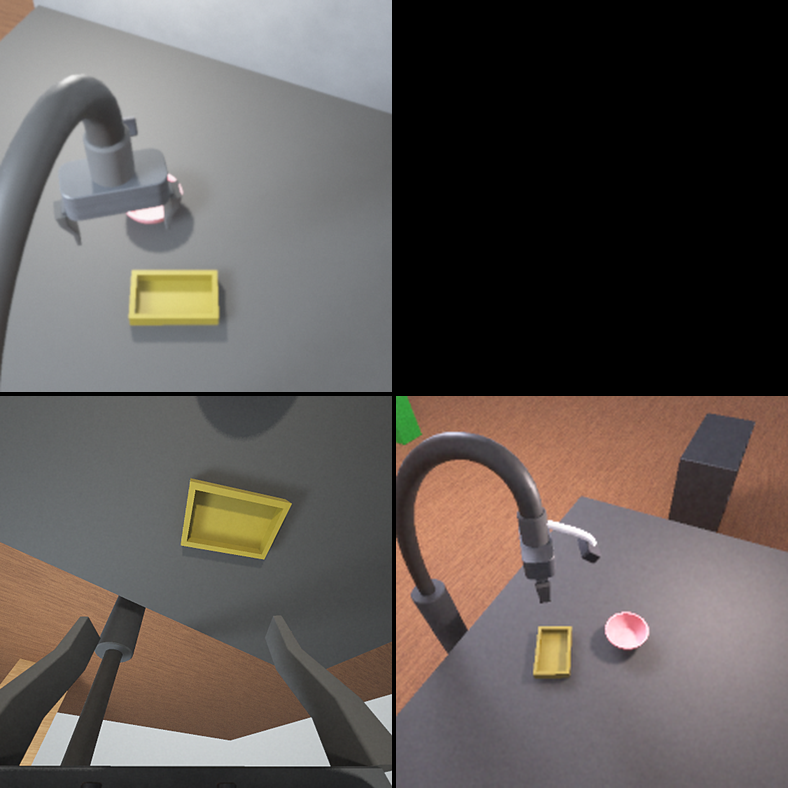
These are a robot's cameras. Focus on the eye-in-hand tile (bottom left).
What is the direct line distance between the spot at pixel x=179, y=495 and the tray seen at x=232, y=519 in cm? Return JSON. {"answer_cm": 7.8}
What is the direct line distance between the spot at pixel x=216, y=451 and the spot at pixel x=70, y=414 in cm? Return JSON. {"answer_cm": 15.5}
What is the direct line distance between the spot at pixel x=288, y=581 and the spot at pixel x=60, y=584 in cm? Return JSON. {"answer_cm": 164.4}
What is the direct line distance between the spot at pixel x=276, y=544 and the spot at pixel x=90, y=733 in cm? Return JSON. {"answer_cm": 42.5}
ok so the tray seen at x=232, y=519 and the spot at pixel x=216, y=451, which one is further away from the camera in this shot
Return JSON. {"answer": "tray seen at x=232, y=519"}
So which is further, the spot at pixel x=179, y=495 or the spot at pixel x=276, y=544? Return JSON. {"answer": "spot at pixel x=276, y=544"}
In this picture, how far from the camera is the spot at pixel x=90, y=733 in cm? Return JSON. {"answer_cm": 29.5}
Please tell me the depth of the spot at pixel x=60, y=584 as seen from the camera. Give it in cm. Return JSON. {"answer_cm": 142.5}
